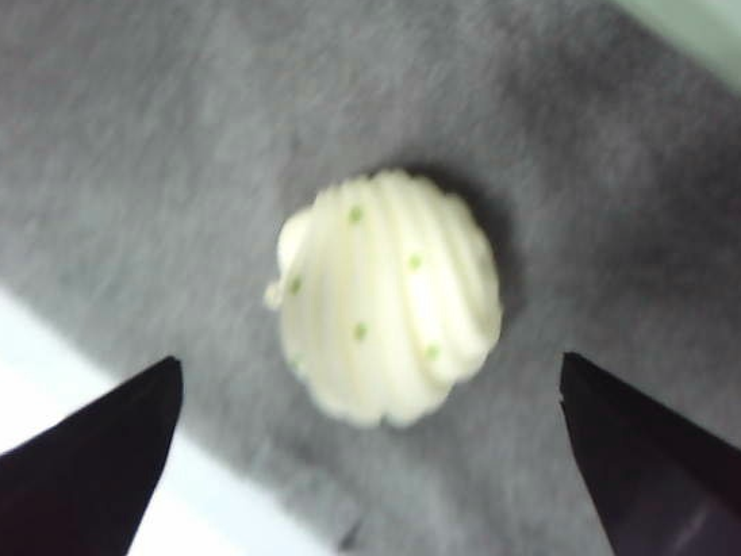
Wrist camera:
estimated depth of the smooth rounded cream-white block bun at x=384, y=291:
135 mm
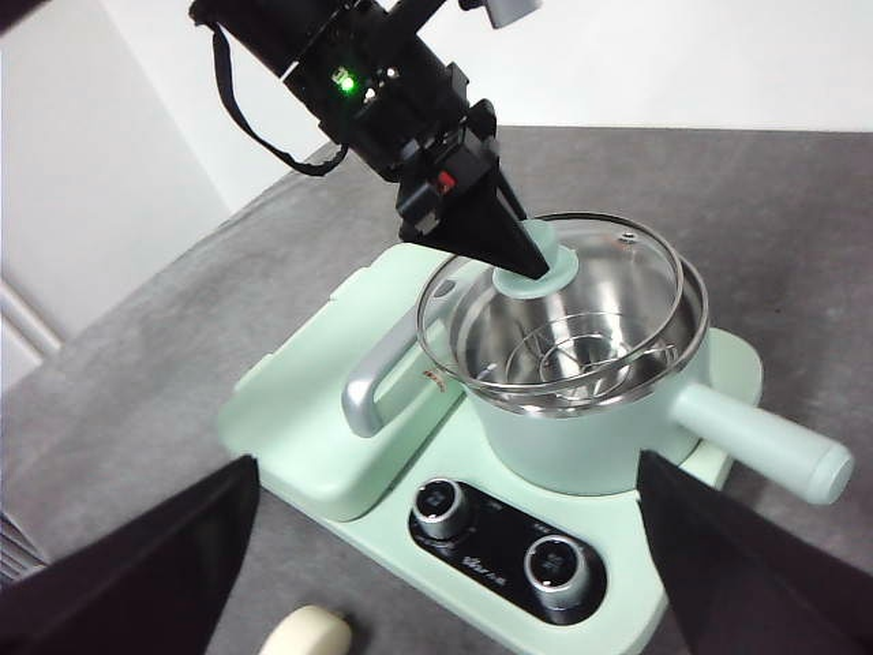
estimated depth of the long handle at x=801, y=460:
284 mm
